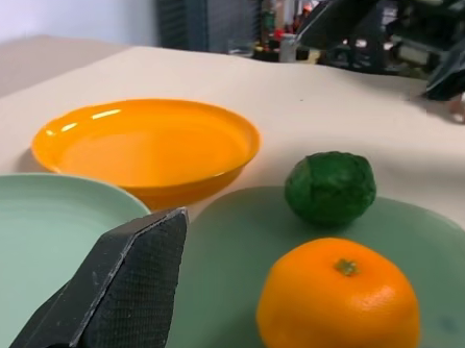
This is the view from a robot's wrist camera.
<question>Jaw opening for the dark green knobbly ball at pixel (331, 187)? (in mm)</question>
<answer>66 mm</answer>
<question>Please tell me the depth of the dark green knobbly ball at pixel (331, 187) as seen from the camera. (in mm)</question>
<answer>281 mm</answer>
